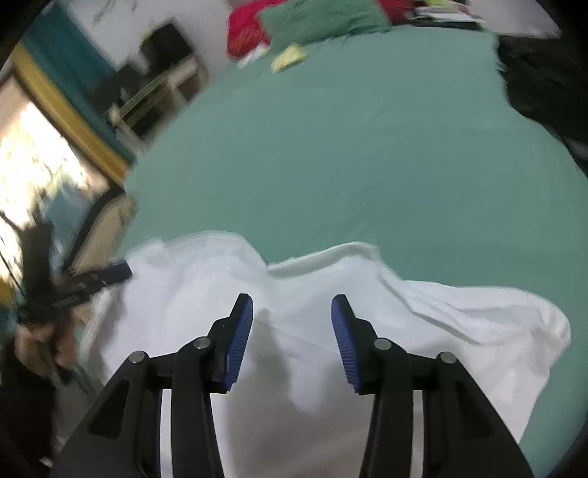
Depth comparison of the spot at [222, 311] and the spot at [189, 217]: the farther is the spot at [189, 217].
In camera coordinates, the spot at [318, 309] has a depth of 5.9 inches.
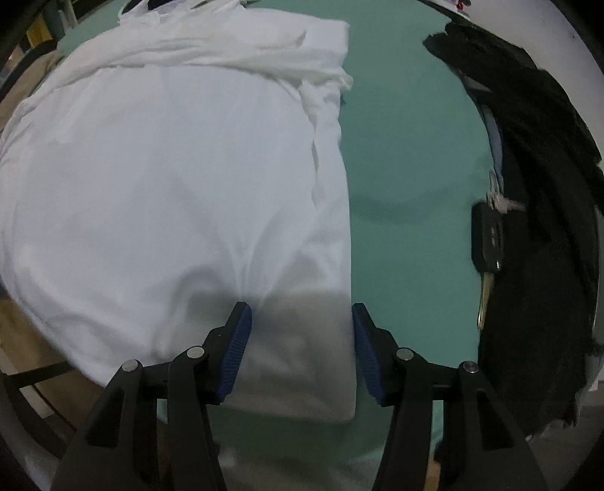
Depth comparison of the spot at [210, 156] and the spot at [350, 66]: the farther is the spot at [350, 66].
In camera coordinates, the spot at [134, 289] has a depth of 4.1 inches.
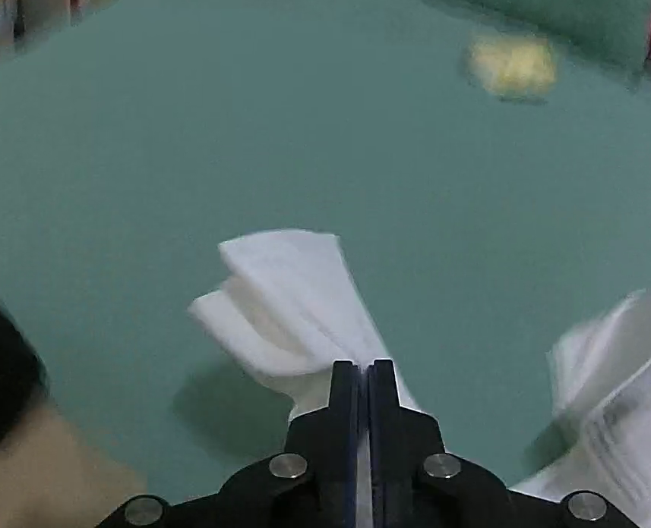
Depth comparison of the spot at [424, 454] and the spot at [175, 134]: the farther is the spot at [175, 134].
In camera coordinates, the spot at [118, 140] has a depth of 13.2 inches.
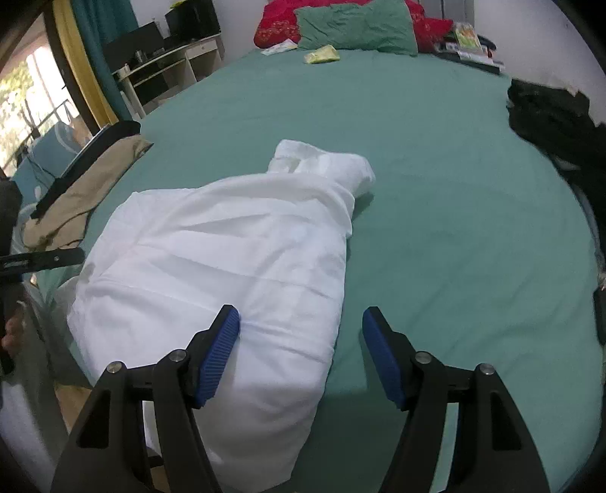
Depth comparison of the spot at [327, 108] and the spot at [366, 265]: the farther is the spot at [327, 108].
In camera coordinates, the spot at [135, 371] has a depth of 2.6 inches.
